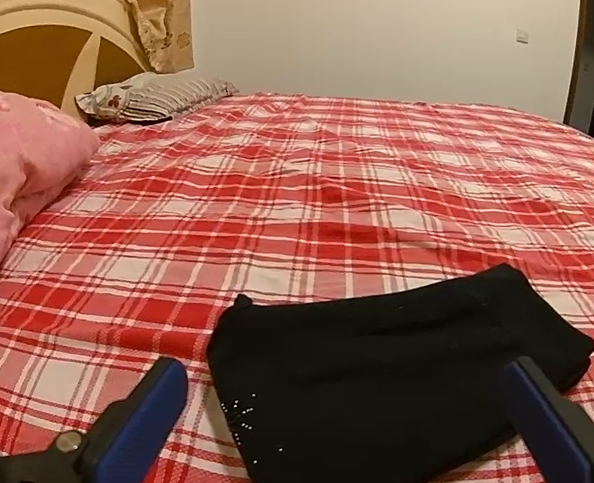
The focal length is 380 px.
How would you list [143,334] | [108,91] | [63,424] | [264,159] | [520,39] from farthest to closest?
[520,39], [108,91], [264,159], [143,334], [63,424]

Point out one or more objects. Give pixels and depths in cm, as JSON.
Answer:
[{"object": "striped pillow", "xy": [156, 96], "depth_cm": 104.8}, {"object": "pants", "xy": [384, 386], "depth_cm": 23.8}, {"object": "bed", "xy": [415, 176], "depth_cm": 63.6}]

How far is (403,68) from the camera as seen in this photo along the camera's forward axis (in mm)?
2089

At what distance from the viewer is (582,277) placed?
38.0 cm

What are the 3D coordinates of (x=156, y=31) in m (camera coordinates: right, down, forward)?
(-0.594, -0.849, 1.295)

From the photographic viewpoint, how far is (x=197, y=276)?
1.261ft

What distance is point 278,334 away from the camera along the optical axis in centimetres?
26.7

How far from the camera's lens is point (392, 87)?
2152 mm

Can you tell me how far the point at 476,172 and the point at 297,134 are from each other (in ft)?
1.35

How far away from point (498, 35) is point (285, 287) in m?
2.41

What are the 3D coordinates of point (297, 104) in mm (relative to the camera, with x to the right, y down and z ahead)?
(-8, -465, 1231)

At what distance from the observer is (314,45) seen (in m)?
2.06

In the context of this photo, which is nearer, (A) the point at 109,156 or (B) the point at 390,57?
(A) the point at 109,156

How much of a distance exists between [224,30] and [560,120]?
2.34 metres

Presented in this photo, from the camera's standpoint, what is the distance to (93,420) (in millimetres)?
237

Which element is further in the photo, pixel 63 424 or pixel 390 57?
pixel 390 57

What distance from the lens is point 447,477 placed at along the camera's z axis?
19.8 centimetres

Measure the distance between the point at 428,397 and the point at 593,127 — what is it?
479.8cm
